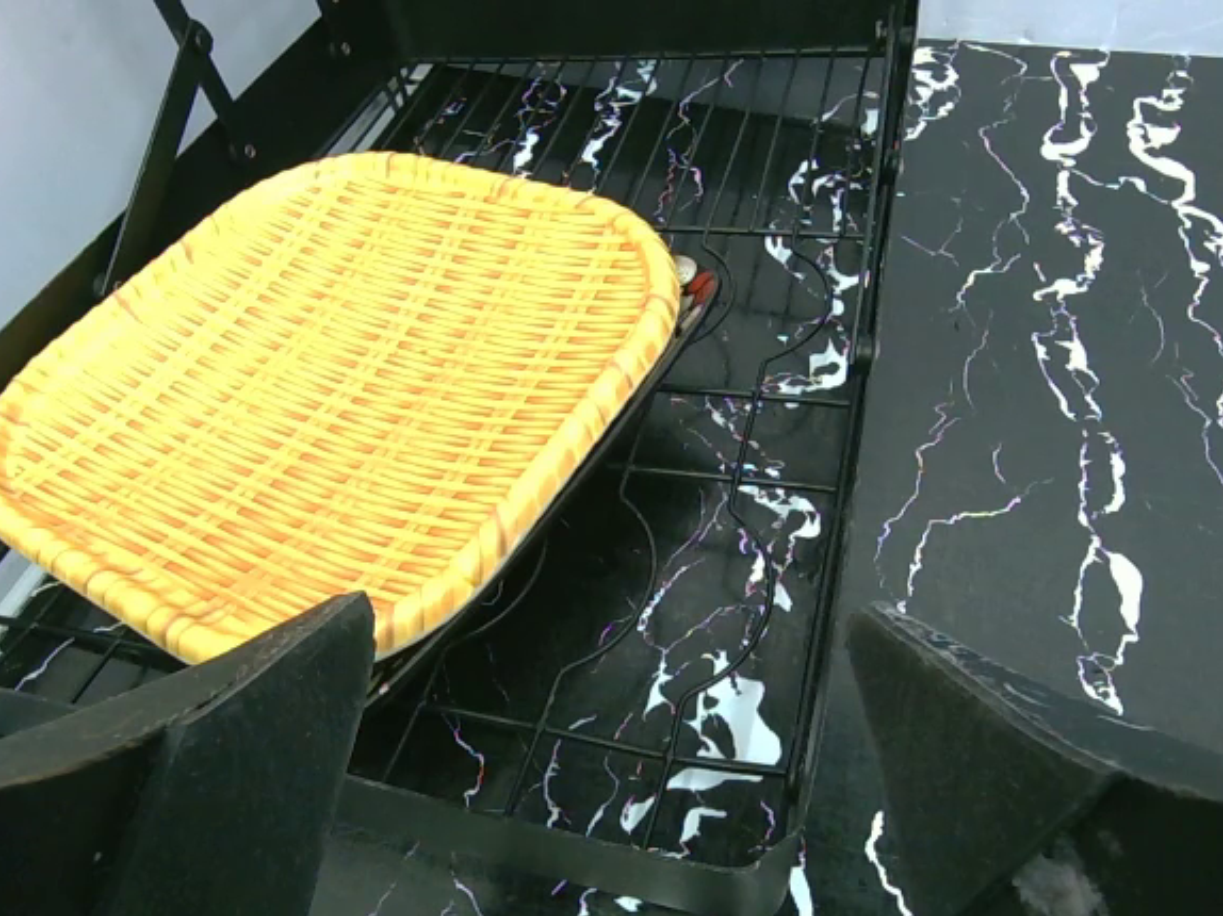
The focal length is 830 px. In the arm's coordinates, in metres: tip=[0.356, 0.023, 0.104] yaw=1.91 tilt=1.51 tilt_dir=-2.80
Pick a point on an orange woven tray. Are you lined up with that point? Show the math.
Orange woven tray: pixel (333, 384)
Where the gripper would land if lowered straight down: (638, 802)
Offset right in the image: about -0.098 m
Offset up in the image: about 0.126 m
Image right, in the arm's axes = (cos(yaw), sin(yaw)) = (cos(1.91), sin(1.91)) = (-0.333, 0.943)
Image up, in the arm's axes = (-sin(yaw), cos(yaw)) = (-0.943, -0.333)
Move = offset right * image right + offset up * image up = -0.098 * (-0.333, 0.943) + 0.126 * (-0.943, -0.333) = (-0.086, -0.134) m
Goal = tip + move = (0.356, 0.023) + (-0.086, -0.134) = (0.270, -0.111) m
Distance to move = sqrt((-0.086)^2 + (-0.134)^2) = 0.159 m
Lined up (within 0.02 m)? 0.159 >= 0.02, so no
